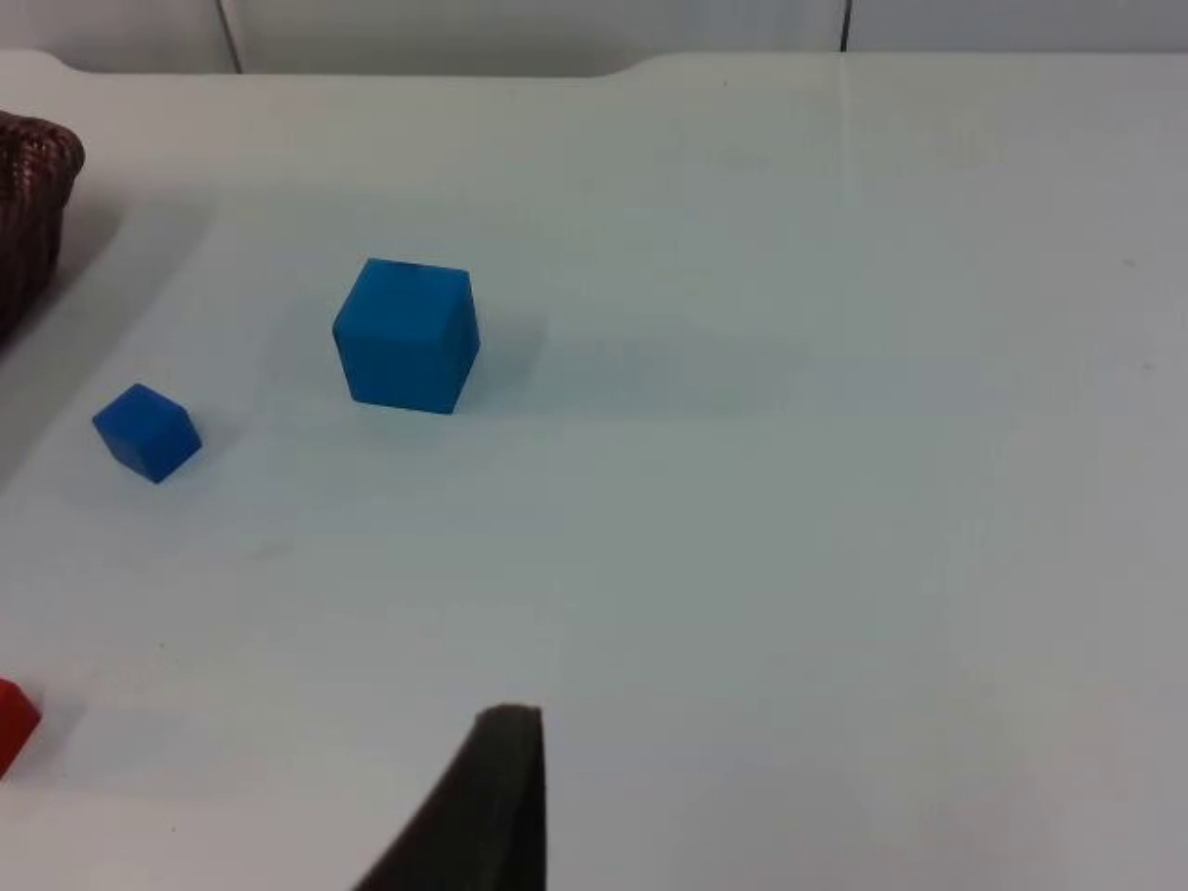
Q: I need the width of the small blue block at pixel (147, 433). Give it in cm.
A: about 3.9 cm
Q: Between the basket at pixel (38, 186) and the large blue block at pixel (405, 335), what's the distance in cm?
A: about 19.7 cm
